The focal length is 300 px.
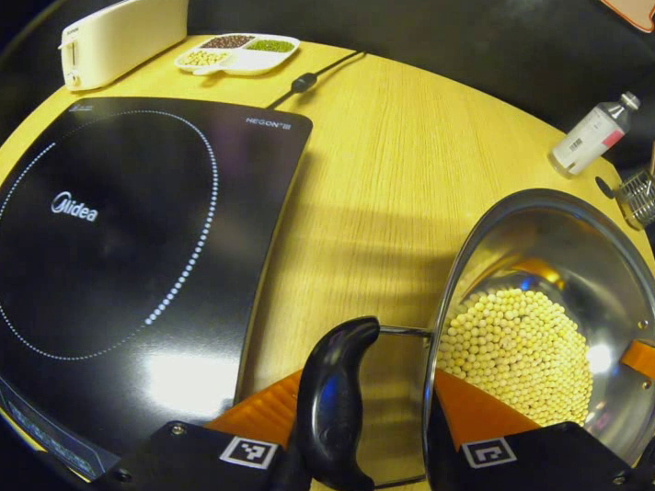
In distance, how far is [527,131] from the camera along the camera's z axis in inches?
13.58

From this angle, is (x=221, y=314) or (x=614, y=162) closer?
(x=221, y=314)

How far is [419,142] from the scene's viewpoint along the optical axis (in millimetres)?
267

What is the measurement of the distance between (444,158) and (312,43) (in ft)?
1.024

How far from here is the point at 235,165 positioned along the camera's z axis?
0.163 metres

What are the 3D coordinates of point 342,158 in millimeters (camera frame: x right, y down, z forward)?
(11, -83, 237)

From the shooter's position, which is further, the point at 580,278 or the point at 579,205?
the point at 580,278

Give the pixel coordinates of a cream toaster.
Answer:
(123, 33)

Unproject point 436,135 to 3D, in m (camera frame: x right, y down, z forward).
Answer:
(0.113, -0.135, 0.279)

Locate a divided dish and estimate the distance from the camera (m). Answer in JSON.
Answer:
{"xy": [239, 53], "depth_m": 0.290}

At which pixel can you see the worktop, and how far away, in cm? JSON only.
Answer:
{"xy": [382, 185], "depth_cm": 22.9}

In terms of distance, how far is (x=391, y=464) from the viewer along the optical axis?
4.94 inches

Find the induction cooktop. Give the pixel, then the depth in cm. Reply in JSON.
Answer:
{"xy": [123, 249], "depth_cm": 13.0}

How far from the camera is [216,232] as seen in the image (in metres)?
0.143

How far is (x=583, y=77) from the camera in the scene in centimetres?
25.6

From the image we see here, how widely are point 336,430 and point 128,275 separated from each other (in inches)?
4.89

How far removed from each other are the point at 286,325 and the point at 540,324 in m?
0.184

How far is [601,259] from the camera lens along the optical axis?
0.500 feet

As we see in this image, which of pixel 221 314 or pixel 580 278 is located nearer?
pixel 221 314

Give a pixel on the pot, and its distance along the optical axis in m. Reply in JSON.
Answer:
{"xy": [552, 323], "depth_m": 0.173}

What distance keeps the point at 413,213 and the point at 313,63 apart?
276 mm

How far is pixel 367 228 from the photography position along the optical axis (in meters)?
0.205
